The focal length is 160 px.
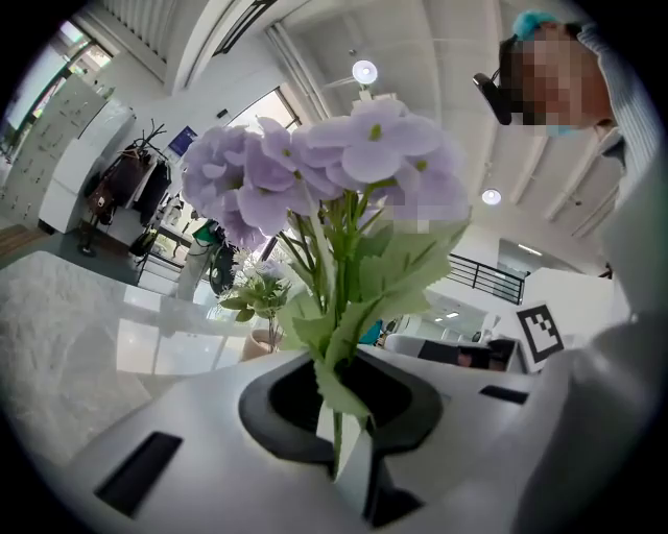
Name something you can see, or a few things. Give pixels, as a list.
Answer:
- blooms (324,156)
- stems (336,415)

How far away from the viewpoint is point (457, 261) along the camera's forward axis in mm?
4139

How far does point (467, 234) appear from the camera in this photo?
13.360 ft

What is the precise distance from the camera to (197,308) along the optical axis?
51.8 centimetres
